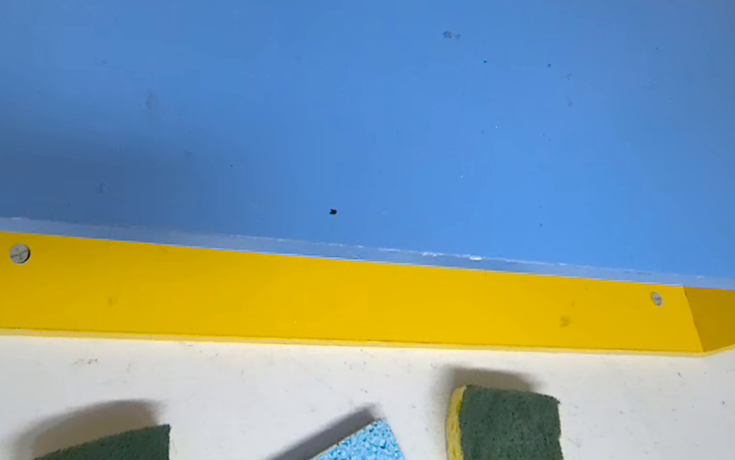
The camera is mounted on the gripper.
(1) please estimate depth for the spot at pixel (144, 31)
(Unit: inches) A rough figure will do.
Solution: 9 in
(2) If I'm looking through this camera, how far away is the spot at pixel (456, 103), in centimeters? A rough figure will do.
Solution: 30 cm
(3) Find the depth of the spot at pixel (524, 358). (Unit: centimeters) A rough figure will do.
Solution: 44 cm
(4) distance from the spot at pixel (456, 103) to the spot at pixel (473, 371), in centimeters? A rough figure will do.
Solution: 19 cm
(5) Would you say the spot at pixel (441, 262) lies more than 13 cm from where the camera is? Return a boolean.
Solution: True
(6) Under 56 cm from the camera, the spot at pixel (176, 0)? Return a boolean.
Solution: True
